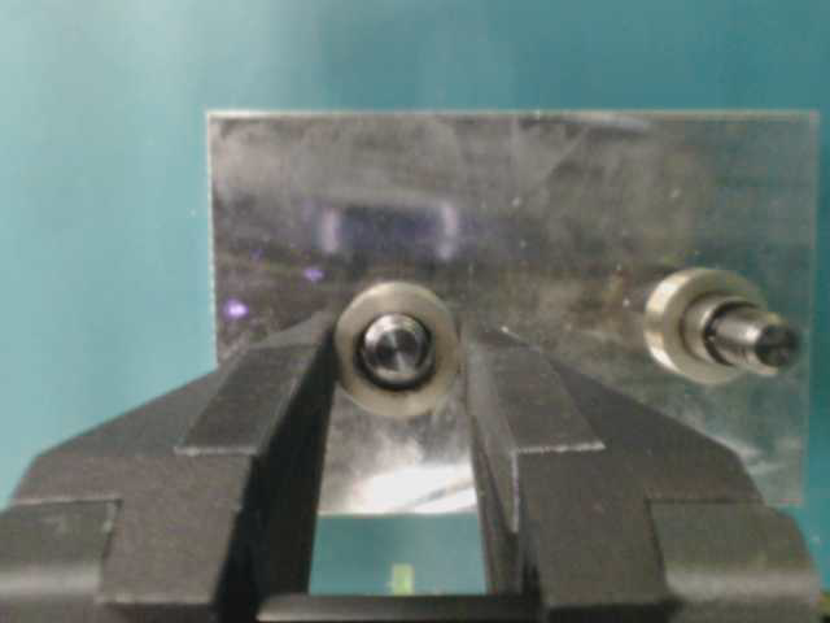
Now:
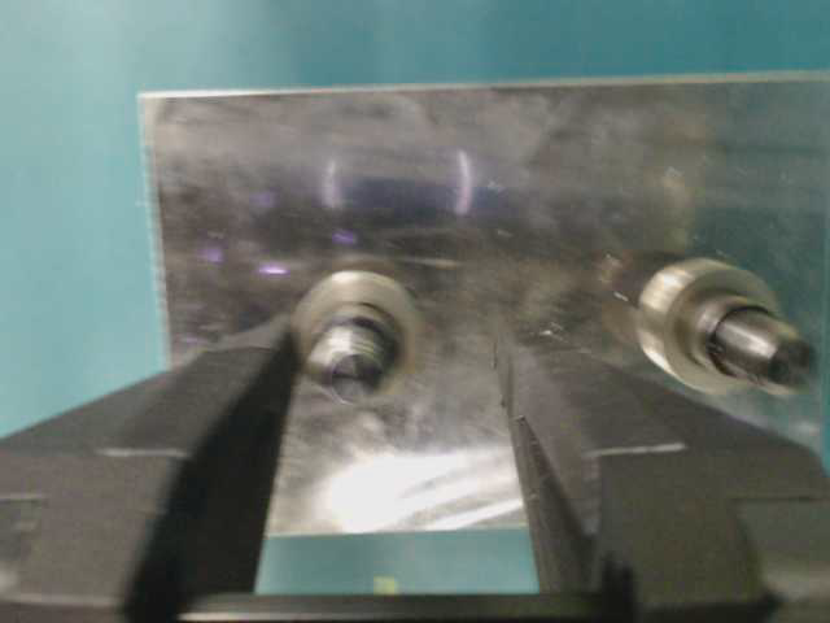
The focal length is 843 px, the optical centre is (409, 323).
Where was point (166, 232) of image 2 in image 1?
[224, 236]
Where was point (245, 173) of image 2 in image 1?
[296, 185]
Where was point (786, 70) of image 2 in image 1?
[776, 109]
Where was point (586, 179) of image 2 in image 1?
[599, 199]
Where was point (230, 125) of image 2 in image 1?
[284, 142]
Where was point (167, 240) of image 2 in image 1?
[223, 243]
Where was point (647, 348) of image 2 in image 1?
[652, 347]
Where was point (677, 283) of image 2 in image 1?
[679, 288]
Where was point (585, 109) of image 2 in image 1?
[599, 137]
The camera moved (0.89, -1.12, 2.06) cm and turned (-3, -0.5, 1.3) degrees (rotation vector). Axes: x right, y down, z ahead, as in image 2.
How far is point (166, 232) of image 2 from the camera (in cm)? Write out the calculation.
In image 1: (224, 236)
Lens distortion: small
With the camera's turn undone = (224, 236) rotated by (3, 0.5, -1.3) degrees = (228, 195)
Parallax in x = 228 - 166 = 62 px
Pixels from centre = 228 - 409 = -181 px
Depth = (focal length · move right - pixels from centre · move ahead) / parallax = (843 · 0.89 - (-181) · 2.06) / 62 = (750.27 - (-372.86)) / 62 = 1123.13 / 62 = 18.1 cm
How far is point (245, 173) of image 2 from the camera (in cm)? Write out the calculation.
In image 1: (296, 185)
Lens distortion: small
With the camera's turn undone = (296, 185) rotated by (3, 0.5, -1.3) degrees = (299, 142)
Parallax in x = 299 - 245 = 54 px
Pixels from centre = 299 - 409 = -110 px
Depth = (focal length · move right - pixels from centre · move ahead) / parallax = (843 · 0.89 - (-110) · 2.06) / 54 = (750.27 - (-226.6)) / 54 = 976.87 / 54 = 18.1 cm
